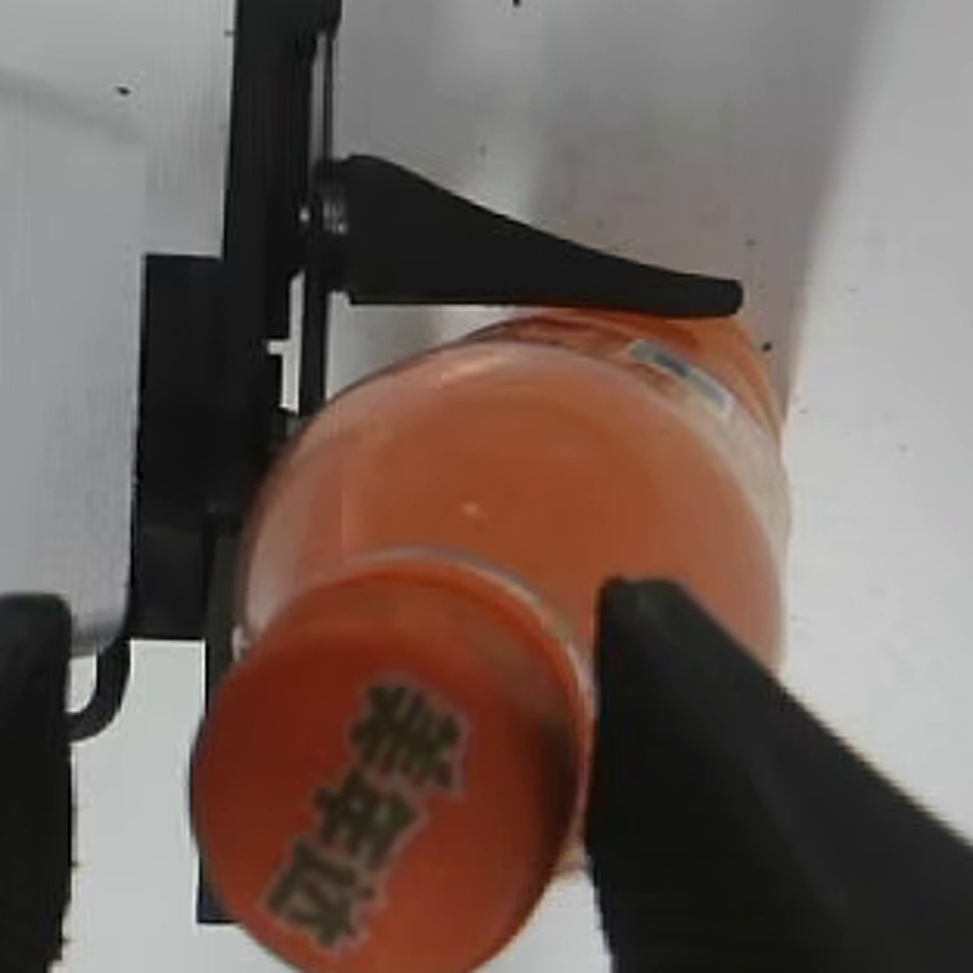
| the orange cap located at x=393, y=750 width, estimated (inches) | 1.1 |
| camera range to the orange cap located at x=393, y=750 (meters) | 0.109 |
